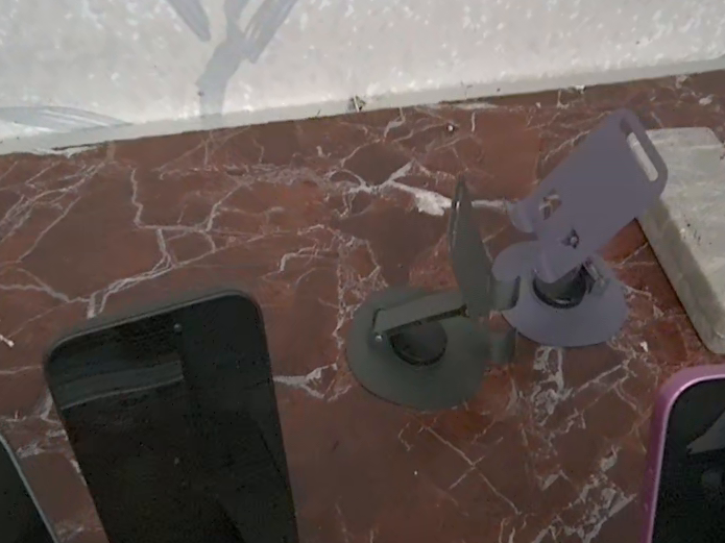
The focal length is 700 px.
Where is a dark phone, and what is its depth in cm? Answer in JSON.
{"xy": [164, 376], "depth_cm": 23.6}
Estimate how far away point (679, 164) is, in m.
0.473
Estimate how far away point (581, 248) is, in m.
0.381
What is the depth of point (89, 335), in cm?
21.9
